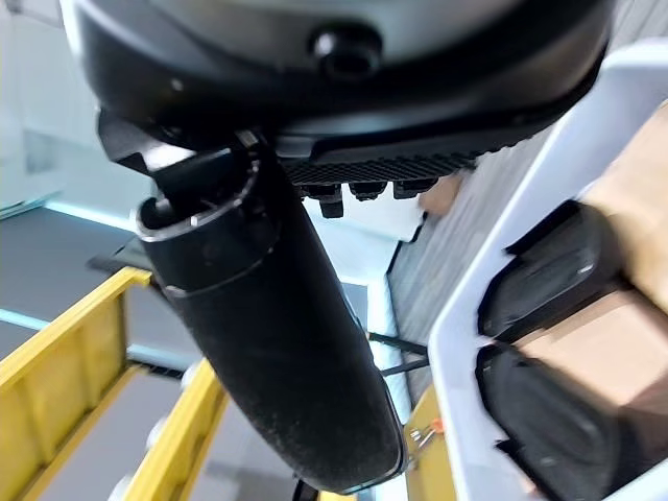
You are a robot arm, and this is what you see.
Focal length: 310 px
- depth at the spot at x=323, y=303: 6 centimetres
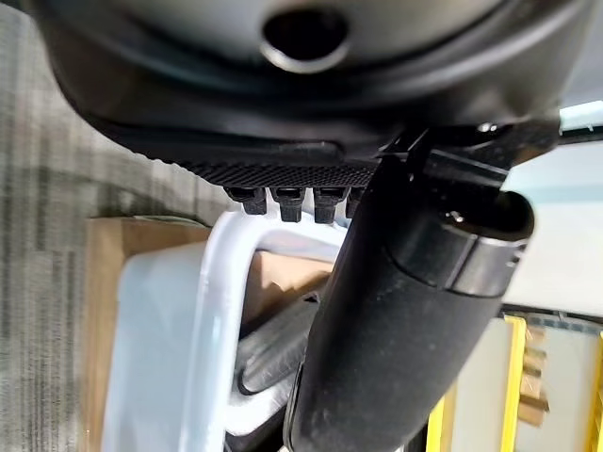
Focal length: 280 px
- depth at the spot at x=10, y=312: 46 centimetres
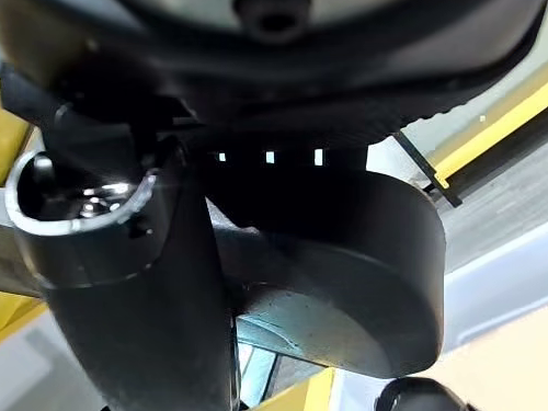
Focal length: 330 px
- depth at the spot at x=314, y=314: 8 centimetres
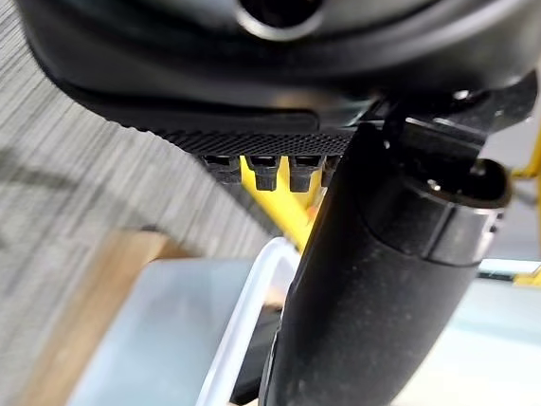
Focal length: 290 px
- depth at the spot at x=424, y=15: 4 centimetres
